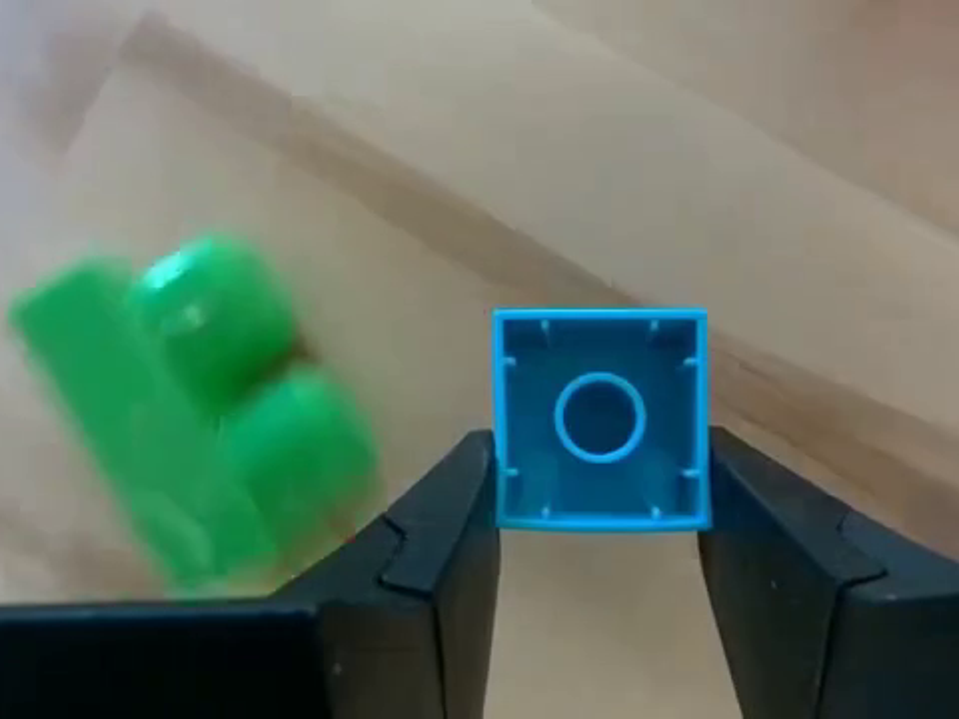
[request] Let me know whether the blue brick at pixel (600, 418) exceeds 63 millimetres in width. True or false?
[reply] False.
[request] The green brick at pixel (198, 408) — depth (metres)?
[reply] 0.117 metres.
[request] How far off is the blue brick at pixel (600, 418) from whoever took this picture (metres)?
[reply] 0.097 metres.
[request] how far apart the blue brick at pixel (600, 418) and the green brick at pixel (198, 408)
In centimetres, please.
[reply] 7.3 centimetres.
